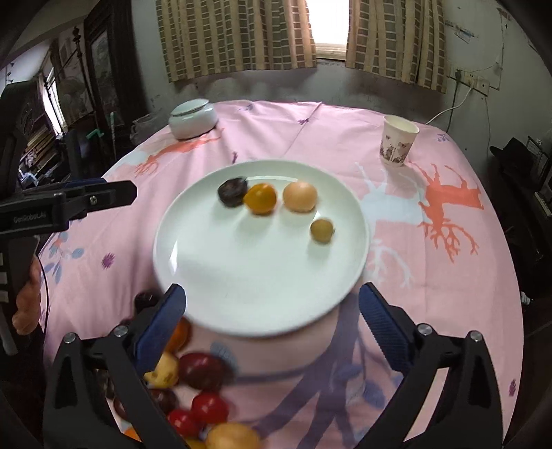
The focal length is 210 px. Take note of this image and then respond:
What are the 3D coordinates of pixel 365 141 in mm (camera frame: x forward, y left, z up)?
(410, -203, 186)

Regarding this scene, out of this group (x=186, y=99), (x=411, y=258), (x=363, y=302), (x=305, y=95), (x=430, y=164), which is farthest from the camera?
(x=186, y=99)

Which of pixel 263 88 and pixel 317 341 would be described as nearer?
pixel 317 341

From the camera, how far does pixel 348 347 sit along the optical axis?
16.8 centimetres

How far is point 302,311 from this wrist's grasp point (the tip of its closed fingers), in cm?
7.3

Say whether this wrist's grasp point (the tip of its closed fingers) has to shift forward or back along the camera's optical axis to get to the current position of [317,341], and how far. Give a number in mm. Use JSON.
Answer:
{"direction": "forward", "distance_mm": 48}

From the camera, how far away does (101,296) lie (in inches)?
8.48

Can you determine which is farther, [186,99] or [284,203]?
[186,99]

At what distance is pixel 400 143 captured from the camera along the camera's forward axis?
0.305 meters

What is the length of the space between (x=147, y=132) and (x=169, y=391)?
4.001 ft

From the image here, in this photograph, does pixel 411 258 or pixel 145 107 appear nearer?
pixel 411 258

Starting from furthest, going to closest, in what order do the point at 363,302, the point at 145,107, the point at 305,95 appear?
the point at 145,107
the point at 305,95
the point at 363,302

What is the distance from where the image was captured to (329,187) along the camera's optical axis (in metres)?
0.284

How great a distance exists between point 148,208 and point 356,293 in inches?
13.66

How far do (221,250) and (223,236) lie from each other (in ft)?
0.071

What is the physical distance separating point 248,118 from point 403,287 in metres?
0.533

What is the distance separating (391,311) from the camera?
0.078 m

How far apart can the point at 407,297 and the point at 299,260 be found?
13.2cm

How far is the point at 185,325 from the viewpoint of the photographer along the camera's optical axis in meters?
0.182

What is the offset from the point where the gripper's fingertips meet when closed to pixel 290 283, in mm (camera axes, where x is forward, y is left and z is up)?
(87, -17, -24)

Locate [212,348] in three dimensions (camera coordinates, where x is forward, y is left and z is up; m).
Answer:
(0.179, 0.061, -0.122)

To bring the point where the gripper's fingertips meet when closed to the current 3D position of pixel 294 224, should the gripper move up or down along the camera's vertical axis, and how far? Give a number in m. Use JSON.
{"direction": "up", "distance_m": 0.038}

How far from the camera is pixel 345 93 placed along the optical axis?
0.876 m

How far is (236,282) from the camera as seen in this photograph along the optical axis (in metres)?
0.222

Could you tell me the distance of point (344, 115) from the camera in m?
0.504

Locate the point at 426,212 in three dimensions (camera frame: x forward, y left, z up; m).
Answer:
(0.255, -0.228, 0.019)

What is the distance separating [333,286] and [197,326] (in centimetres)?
14.5
